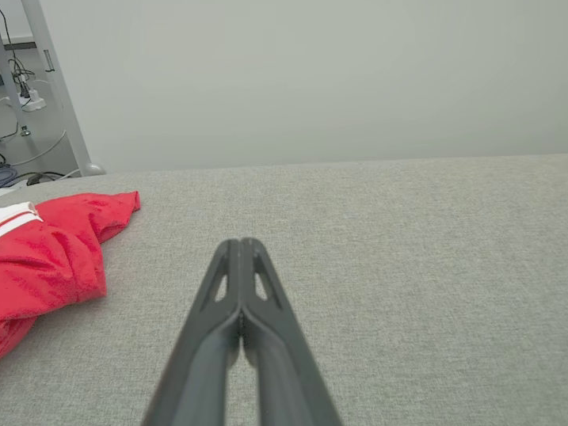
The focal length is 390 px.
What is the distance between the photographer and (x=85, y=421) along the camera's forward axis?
0.679 ft

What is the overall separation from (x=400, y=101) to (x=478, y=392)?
53.4cm

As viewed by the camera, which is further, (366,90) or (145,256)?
(366,90)

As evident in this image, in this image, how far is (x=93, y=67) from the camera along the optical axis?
0.599 meters

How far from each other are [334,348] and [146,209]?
0.761ft

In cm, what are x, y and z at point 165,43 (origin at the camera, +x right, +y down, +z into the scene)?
(-18.4, -26.6, 58.7)

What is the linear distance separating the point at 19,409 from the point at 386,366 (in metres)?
0.229

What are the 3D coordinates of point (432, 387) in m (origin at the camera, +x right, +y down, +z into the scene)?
(0.085, 0.102, 0.234)

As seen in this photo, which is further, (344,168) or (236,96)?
(236,96)

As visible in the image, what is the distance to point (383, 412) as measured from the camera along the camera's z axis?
0.728 feet

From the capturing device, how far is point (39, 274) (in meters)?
0.227

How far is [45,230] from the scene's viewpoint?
25.0 centimetres

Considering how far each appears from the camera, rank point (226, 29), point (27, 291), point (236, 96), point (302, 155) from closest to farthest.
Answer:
point (27, 291)
point (226, 29)
point (236, 96)
point (302, 155)

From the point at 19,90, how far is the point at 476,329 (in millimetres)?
2108

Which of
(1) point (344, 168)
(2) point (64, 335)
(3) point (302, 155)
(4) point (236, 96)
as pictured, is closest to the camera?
(2) point (64, 335)

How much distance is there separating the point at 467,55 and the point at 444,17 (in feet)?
0.241

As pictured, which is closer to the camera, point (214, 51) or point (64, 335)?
point (64, 335)

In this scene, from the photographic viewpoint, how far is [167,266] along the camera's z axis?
307 millimetres

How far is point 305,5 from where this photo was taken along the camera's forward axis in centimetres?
57.7

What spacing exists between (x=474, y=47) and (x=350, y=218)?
0.435 metres

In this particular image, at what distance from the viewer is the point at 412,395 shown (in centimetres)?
23.1

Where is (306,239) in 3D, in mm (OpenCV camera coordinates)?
(18, 23, 336)

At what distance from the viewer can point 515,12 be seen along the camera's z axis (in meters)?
0.607
